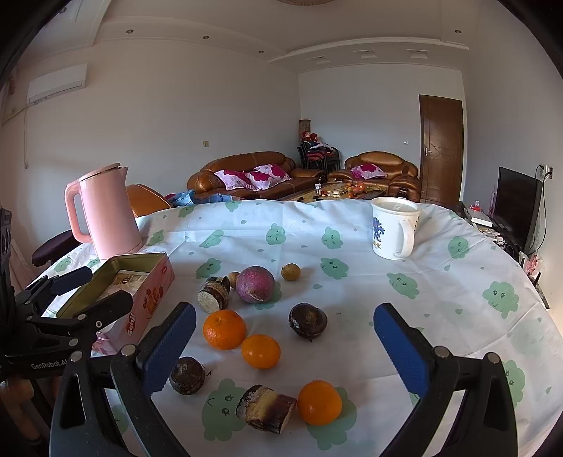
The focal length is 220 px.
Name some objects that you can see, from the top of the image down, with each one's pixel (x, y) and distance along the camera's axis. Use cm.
- pink white pillow: [367, 171]; 315.6 cm
- pink white pillow: [275, 171]; 313.0 cm
- brown leather sofa: [402, 179]; 292.6 cm
- pink white pillow: [232, 180]; 248.1 cm
- pink white pillow: [260, 180]; 274.2 cm
- brown leather sofa: [204, 183]; 248.6 cm
- brown leather sofa: [144, 200]; 125.0 cm
- white mug: [395, 220]; 32.3 cm
- pink electric kettle: [113, 228]; 39.1 cm
- small brown longan: [291, 272]; 32.0 cm
- purple round fruit: [254, 284]; 26.2 cm
- sugarcane piece: [213, 296]; 25.4 cm
- dark brown water chestnut: [309, 321]; 21.8 cm
- orange fruit: [223, 329]; 20.3 cm
- orange fruit: [261, 351]; 18.3 cm
- dark brown water chestnut: [188, 376]; 15.5 cm
- orange fruit: [319, 403]; 12.8 cm
- sugarcane piece: [263, 409]; 12.3 cm

